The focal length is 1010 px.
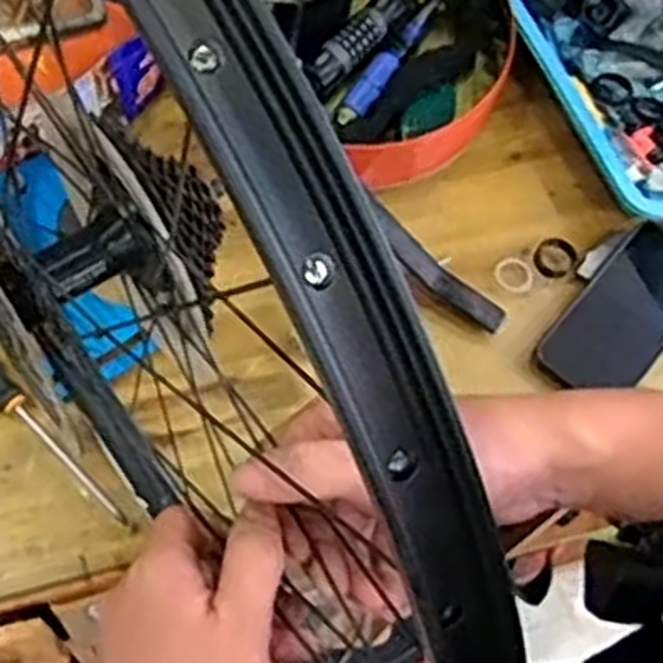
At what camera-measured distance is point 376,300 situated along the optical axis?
0.231 m

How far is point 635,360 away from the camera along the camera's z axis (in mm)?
831

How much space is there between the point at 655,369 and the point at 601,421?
46.3 centimetres

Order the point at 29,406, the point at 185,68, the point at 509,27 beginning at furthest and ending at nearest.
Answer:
the point at 509,27 > the point at 29,406 > the point at 185,68

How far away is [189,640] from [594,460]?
167 mm

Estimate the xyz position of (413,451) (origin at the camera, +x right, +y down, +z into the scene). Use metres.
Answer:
(0.020, 0.029, 0.248)

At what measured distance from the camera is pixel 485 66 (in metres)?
0.931

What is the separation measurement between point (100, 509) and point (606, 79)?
58.3 centimetres

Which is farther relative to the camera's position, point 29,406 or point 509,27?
point 509,27

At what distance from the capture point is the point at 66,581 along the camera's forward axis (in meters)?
0.705

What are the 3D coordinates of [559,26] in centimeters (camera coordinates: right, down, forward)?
(21.2, -28.4, 94.4)

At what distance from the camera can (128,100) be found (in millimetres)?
843

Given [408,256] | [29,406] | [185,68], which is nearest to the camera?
[185,68]

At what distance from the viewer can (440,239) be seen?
0.839 meters

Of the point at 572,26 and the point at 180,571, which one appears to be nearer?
the point at 180,571

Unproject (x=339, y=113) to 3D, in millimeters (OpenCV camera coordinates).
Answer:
(6, -185, 855)

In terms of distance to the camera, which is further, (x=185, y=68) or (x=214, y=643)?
(x=214, y=643)

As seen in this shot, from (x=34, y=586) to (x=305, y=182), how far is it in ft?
1.841

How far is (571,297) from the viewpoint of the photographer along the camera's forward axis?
33.16 inches

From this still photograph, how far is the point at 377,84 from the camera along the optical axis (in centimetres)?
86.6

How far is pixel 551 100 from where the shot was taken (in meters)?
0.916

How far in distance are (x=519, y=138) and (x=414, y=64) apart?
114mm

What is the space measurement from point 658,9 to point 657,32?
0.025m
